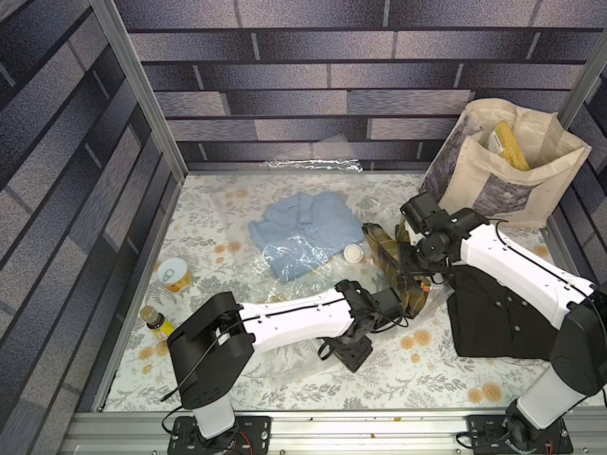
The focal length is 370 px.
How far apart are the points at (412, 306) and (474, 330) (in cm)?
17.6
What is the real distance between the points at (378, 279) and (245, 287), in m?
0.35
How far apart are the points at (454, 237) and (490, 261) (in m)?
0.07
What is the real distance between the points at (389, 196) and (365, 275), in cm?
29.1
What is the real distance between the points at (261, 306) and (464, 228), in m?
0.34
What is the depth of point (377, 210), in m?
1.14
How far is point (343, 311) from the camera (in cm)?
56.9
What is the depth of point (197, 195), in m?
1.18
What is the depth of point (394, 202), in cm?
115.9
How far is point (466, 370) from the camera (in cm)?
84.3
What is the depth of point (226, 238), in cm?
105.9
